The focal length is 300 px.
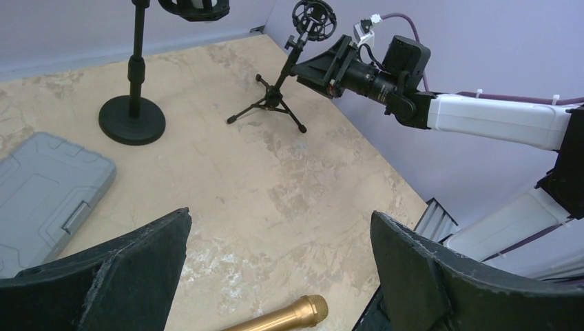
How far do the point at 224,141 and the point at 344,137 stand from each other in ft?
1.125

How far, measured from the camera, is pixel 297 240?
1.889 ft

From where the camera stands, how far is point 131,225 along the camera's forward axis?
1.496 feet

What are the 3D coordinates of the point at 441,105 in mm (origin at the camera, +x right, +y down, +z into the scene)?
(227, -99, 462)

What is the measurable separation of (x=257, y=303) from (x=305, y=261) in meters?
0.122

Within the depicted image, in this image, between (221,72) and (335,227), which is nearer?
(335,227)

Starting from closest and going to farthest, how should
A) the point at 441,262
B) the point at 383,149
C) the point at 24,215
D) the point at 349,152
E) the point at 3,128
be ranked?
the point at 441,262 < the point at 24,215 < the point at 3,128 < the point at 349,152 < the point at 383,149

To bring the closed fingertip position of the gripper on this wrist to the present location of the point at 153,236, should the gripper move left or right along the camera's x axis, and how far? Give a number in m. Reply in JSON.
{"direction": "left", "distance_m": 0.043}

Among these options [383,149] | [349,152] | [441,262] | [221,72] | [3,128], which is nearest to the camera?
[441,262]

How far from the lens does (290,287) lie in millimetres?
519

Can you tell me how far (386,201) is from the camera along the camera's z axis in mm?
754

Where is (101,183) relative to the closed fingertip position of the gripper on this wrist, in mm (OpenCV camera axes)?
(-275, -1, 277)

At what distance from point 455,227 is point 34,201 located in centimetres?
89.9

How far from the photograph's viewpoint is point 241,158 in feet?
2.029

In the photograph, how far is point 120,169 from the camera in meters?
0.493

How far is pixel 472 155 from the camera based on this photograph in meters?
0.723

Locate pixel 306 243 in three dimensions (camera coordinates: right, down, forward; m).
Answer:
(0.020, 0.149, 0.582)

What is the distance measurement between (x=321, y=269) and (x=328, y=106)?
474 millimetres

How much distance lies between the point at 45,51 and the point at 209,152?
0.335 m

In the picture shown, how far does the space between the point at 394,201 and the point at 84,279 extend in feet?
2.506

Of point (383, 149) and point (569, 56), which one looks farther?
point (383, 149)

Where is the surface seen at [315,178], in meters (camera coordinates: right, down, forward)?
(0.042, 0.025, 0.683)

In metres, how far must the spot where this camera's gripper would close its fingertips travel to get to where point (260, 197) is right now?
0.447

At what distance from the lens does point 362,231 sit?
2.174ft

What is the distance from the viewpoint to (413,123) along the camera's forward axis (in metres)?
0.500

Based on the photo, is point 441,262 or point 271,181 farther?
point 271,181

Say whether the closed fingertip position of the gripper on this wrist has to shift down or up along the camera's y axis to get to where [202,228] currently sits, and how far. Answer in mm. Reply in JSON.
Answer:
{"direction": "down", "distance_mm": 79}
